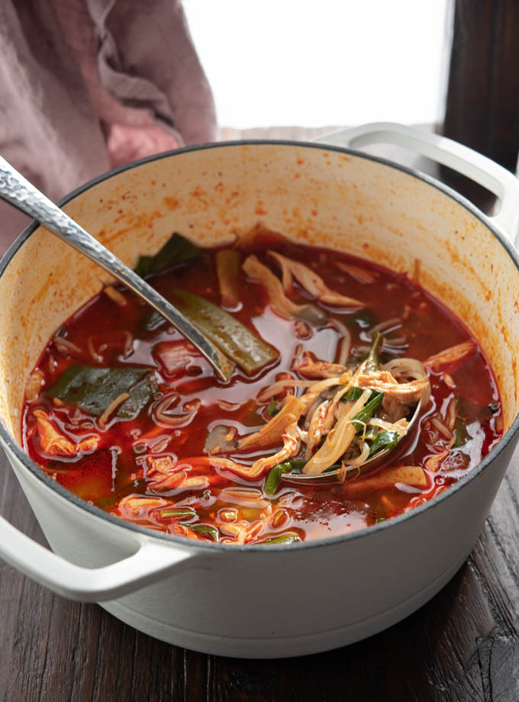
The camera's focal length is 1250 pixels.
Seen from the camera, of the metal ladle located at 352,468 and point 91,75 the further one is point 91,75.
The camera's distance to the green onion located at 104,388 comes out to 24.0 inches.
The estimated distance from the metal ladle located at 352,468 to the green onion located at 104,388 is 5.3 inches.
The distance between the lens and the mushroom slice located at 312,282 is 26.2 inches.
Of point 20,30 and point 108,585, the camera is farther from point 20,30.
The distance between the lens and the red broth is 23.7 inches.
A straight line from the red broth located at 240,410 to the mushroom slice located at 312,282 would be 3.9 inches long.
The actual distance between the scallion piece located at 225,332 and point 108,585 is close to 8.1 inches.
